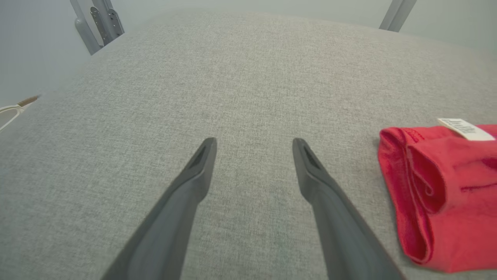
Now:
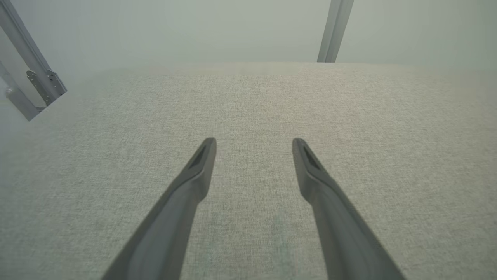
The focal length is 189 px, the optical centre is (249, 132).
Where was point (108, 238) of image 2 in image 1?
[213, 125]
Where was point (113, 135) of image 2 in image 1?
[203, 55]
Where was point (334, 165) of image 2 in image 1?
[413, 109]
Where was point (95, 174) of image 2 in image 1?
[193, 80]
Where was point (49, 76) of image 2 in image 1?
[110, 15]
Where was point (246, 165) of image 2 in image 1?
[329, 94]
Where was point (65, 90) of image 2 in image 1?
[122, 31]
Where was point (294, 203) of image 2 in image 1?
[376, 130]
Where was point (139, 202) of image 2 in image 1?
[236, 105]
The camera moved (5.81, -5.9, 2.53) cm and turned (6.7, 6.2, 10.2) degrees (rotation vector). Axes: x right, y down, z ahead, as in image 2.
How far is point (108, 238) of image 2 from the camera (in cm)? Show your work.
In image 1: (213, 125)
Lens distortion: too large to triangulate
Depth ≈ 13.4 cm
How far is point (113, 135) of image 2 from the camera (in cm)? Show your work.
In image 1: (203, 55)
Lens distortion: small
Without the rotation = (203, 55) rotated by (-6.7, -6.2, -10.2) degrees = (172, 88)
Shift in x = 172 − 113 = 59 px
Pixels from centre = 172 − 249 = -77 px
Depth = (focal length × move right − pixels from centre × move ahead) ÷ shift = (189 × 5.81 − (-77) × 2.53) ÷ 59 = (1098.09 − (-194.81)) ÷ 59 = 1292.9 ÷ 59 = 21.9 cm
